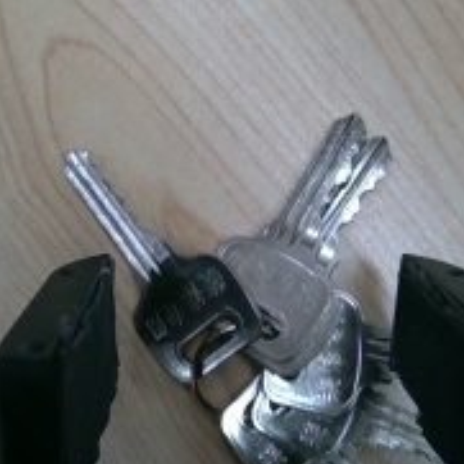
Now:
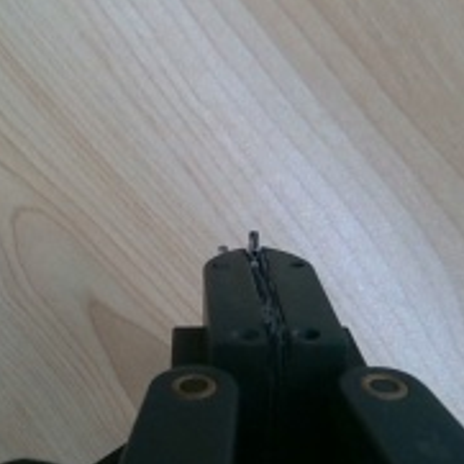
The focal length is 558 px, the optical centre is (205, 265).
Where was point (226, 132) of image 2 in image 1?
out of view
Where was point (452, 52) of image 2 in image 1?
out of view
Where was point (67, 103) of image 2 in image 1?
out of view
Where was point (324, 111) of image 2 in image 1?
out of view
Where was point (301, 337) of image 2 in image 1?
on the gripper
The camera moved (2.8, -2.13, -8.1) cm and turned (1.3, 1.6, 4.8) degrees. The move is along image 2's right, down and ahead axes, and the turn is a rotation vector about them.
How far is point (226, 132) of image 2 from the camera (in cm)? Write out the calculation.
In image 1: out of view, so can't triangulate
Estimated depth ≈ 20.0 cm
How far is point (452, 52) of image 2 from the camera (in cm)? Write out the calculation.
In image 1: out of view, so can't triangulate
Estimated depth ≈ 20.4 cm
